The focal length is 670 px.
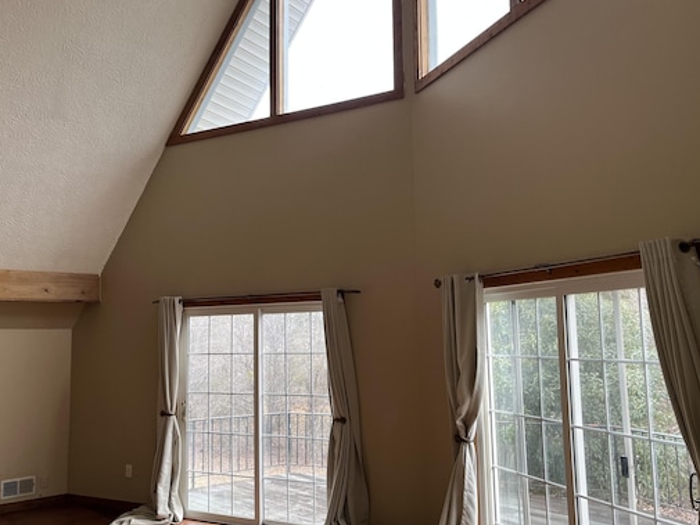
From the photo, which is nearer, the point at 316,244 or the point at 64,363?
the point at 316,244

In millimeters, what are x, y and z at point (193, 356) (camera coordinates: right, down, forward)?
(-1371, 824, 5796)

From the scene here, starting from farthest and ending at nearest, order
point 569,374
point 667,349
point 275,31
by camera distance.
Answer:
point 275,31, point 569,374, point 667,349

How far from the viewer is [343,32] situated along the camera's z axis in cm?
529

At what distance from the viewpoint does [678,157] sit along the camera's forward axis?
9.52 feet

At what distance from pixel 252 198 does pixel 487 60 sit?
2256mm

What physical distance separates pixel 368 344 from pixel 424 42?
2243 millimetres

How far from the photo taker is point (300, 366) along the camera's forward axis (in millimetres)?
5259

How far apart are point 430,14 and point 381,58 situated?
47 centimetres

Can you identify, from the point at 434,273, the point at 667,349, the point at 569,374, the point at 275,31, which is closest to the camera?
the point at 667,349

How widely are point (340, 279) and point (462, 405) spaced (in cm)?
143

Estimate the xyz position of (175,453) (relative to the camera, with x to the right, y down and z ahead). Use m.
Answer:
(-1.49, 1.64, 5.67)

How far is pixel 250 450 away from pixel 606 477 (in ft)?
10.1

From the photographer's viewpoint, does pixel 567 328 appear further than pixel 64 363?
No

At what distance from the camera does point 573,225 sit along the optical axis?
11.4 feet

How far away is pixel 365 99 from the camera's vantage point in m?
5.03

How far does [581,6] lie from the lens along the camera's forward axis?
342cm

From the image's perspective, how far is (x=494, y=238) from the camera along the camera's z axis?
4.07 meters

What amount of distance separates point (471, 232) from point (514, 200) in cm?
44

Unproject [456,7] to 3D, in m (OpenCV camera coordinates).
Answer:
(0.73, -1.74, 4.57)

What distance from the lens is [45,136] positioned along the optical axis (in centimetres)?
516

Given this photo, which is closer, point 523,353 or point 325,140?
point 523,353

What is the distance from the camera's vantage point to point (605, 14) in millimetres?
3268
